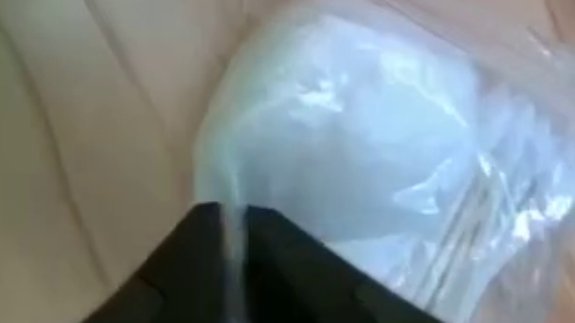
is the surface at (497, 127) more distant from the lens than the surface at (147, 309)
Yes
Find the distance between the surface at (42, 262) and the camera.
4.4 inches
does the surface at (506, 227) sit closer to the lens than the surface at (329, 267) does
No
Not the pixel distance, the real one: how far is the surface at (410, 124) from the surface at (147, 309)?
3.2 inches
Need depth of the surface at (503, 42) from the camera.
5.8 inches
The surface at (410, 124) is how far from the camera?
5.2 inches
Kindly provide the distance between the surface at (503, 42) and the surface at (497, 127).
0.8 inches
